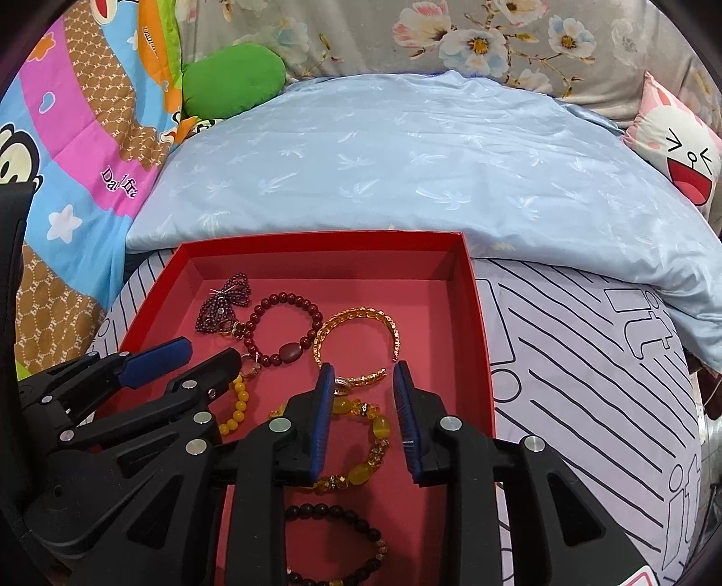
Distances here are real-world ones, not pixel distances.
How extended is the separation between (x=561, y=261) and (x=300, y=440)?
24.4 centimetres

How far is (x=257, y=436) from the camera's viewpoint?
72 mm

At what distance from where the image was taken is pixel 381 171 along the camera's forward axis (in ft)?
0.893

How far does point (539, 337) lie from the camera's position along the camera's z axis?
0.577 ft

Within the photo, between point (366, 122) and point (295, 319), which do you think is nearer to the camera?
point (295, 319)

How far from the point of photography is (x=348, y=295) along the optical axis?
0.217m

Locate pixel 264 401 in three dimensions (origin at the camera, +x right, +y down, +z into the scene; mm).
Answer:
(-65, 65, 169)

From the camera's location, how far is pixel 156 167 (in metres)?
0.352

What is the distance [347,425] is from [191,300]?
7.33 inches

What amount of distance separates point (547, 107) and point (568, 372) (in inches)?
30.80

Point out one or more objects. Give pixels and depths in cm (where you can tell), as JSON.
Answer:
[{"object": "striped sheet", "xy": [586, 361], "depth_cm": 15.7}, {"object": "amber bracelet", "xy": [356, 442]}, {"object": "dark bead bracelet", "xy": [343, 546]}, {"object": "small hoop", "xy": [343, 383]}, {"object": "red tray", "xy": [478, 316], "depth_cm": 13.8}, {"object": "gold cuff", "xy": [361, 343], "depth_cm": 19.1}]

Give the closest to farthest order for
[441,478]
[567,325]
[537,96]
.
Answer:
[441,478]
[567,325]
[537,96]

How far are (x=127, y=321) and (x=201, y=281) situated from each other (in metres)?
0.110

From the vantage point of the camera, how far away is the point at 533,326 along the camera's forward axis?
0.182 m

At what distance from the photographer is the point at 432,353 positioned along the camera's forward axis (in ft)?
0.590

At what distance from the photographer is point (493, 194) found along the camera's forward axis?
233 millimetres

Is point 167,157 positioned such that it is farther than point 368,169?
Yes

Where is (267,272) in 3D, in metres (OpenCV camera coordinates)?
(-0.082, -0.026, 0.230)
